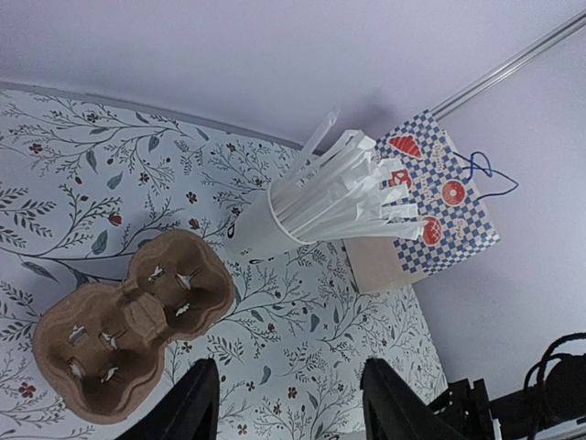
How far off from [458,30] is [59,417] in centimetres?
82.9

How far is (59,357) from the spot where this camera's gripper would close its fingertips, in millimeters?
232

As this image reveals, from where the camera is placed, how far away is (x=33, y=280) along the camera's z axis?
0.215 m

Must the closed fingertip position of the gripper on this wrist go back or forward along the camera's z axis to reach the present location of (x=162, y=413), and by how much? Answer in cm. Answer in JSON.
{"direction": "back", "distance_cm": 3.4}

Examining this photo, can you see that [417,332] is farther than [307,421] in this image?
Yes

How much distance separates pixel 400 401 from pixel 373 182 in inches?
8.07

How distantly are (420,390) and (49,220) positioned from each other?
29.43 inches

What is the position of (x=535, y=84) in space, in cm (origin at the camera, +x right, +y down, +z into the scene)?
(66.6, -35.5, 61.6)

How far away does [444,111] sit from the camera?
78.0 cm

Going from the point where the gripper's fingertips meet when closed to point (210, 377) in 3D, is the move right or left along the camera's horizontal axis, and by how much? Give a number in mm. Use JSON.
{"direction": "left", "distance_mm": 25}

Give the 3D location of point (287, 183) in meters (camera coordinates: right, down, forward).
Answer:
(-0.003, -0.033, 0.323)

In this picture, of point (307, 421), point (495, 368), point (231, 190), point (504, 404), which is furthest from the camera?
point (495, 368)

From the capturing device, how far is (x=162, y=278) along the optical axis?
1.037 feet

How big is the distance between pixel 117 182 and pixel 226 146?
0.216 metres

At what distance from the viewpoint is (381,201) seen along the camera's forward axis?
0.897 ft

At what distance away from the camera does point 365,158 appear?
0.780 ft

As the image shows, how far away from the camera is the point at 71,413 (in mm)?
185

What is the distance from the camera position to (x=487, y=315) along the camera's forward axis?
27.36 inches

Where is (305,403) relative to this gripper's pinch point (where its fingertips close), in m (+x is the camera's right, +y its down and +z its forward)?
(0.020, 0.202, 0.276)

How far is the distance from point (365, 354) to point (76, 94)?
24.30 inches

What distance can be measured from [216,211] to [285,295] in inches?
6.16

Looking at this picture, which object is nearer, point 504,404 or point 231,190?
point 504,404

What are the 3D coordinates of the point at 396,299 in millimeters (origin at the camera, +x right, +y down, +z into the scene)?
(252, 198, 693)

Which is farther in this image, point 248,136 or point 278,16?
point 248,136

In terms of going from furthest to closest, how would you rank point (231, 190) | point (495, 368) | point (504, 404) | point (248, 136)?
point (495, 368) → point (248, 136) → point (231, 190) → point (504, 404)

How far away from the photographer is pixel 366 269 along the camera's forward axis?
0.585 meters

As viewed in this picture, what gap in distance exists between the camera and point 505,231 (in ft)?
2.236
